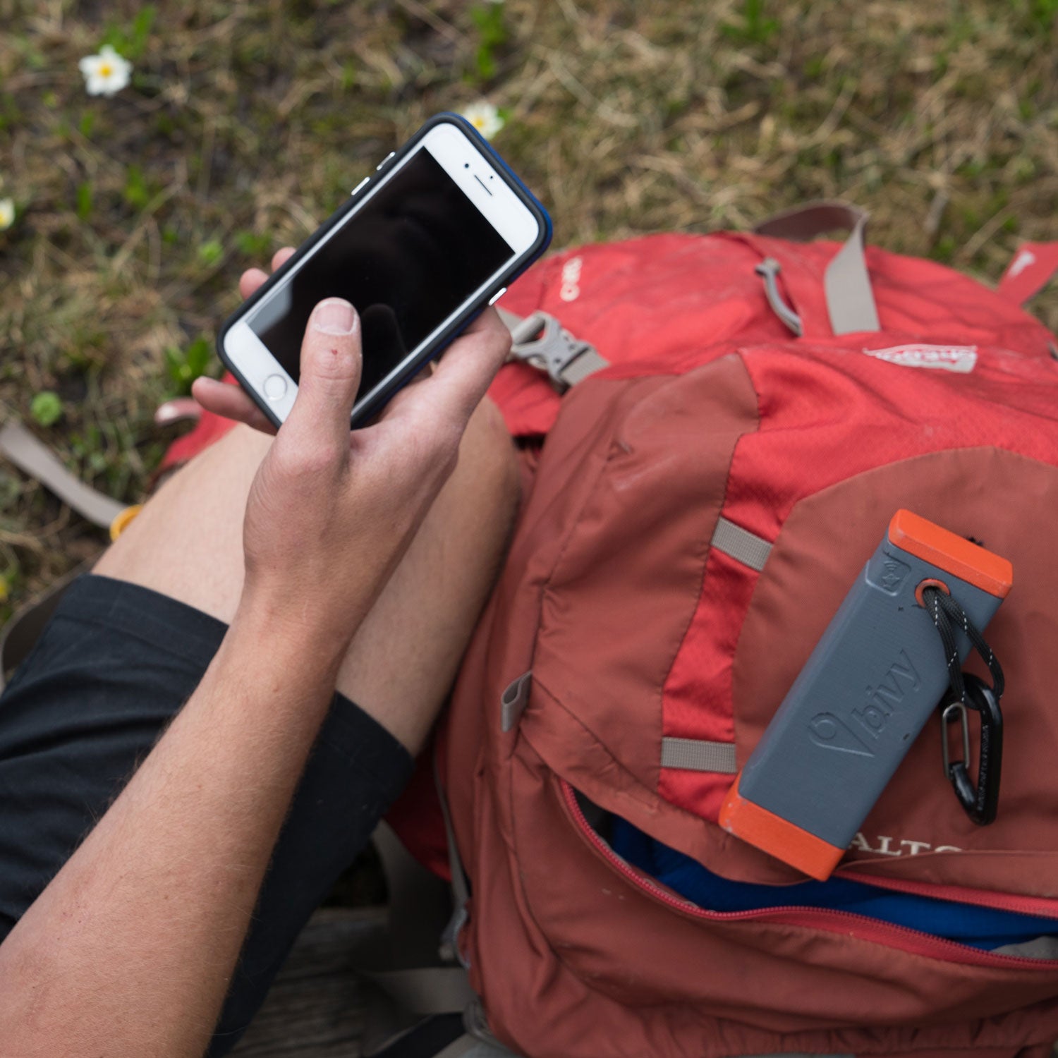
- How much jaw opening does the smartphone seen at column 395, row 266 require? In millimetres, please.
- 66 mm
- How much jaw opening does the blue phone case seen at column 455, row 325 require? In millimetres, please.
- 66 mm
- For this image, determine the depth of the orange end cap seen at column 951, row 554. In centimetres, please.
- 48.3 cm
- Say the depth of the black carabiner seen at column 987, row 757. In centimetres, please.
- 48.3 cm
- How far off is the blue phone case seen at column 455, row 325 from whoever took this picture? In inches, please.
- 21.3 in
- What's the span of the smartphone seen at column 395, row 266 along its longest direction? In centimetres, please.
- 13.1 cm
